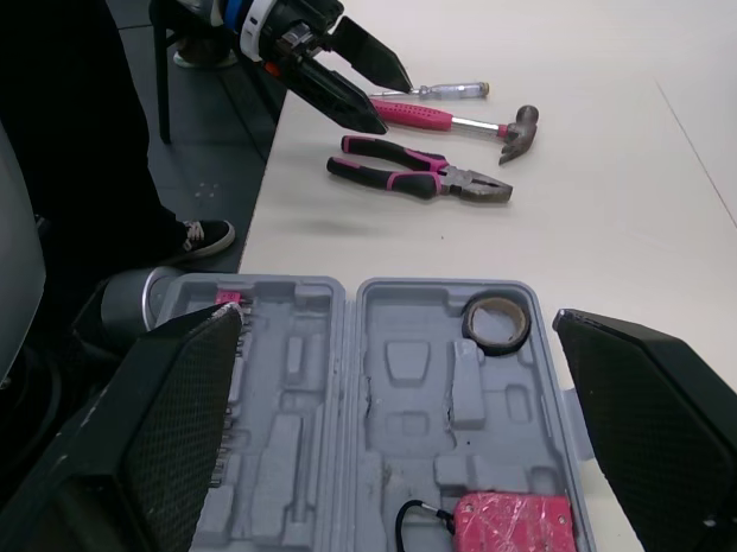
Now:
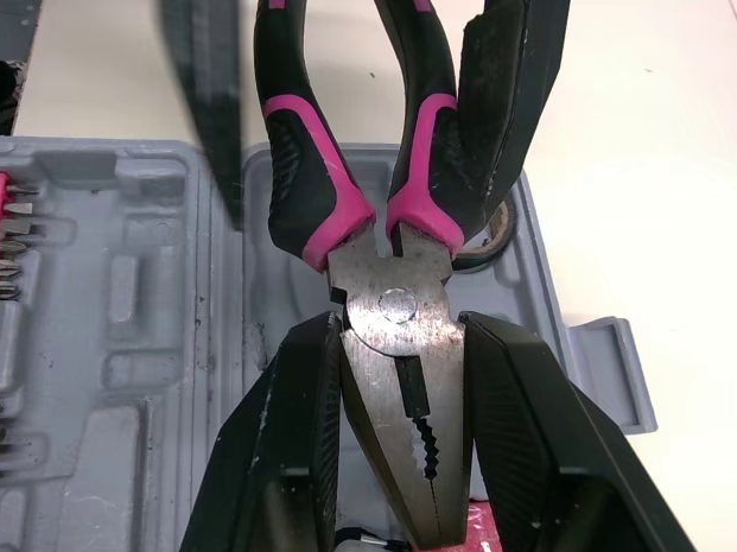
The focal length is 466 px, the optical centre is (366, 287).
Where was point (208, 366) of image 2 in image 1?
[339, 396]
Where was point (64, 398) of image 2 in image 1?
[260, 412]
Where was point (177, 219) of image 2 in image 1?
[323, 319]
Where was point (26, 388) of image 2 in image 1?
[242, 404]
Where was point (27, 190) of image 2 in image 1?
[249, 301]
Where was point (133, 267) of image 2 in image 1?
[300, 344]
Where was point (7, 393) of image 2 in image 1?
[235, 404]
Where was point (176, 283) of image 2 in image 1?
[322, 354]
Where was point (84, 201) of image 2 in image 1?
[274, 308]
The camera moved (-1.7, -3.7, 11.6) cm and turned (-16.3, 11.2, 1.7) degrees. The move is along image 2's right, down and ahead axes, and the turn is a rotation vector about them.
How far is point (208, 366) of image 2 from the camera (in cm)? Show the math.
Same point in image 1: (339, 396)
Lens distortion: small
Corrected for the turn = (339, 396) rotated by (16.3, -11.2, -1.7) degrees = (248, 264)
Parallax in y = 264 - 366 = -102 px
Pixels from centre = 264 - 287 = -23 px
Depth = (focal length * move down - pixels from centre * move ahead) / parallax = (466 * (-3.7) - (-23) * 11.6) / (-102) = (-1724.2 - (-266.8)) / (-102) = -1457.4 / (-102) = 14.3 cm
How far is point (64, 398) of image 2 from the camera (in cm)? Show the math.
Same point in image 1: (260, 412)
Lens distortion: small
Corrected for the turn = (260, 412) rotated by (16.3, -11.2, -1.7) degrees = (166, 284)
Parallax in y = 284 - 398 = -114 px
Pixels from centre = 284 - 287 = -3 px
Depth = (focal length * move down - pixels from centre * move ahead) / parallax = (466 * (-3.7) - (-3) * 11.6) / (-114) = (-1724.2 - (-34.8)) / (-114) = -1689.4 / (-114) = 14.8 cm
